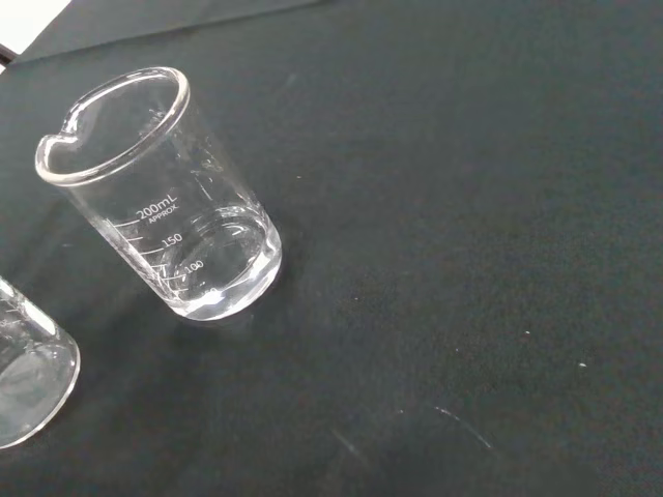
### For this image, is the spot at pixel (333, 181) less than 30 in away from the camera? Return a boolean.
true

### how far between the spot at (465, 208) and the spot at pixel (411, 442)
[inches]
4.4 in

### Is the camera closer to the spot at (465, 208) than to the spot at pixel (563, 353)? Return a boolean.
false

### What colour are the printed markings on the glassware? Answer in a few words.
White.

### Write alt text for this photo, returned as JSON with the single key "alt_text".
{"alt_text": "A clear glass beaker with white volume markings on a dark surface, with part of another clear glass object at the left edge."}

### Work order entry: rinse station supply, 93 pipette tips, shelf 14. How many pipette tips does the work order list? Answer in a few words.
93 pipette tips.

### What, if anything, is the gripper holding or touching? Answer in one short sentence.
No gripper can be seen in the photo, so nothing is visibly being held or touched by one.

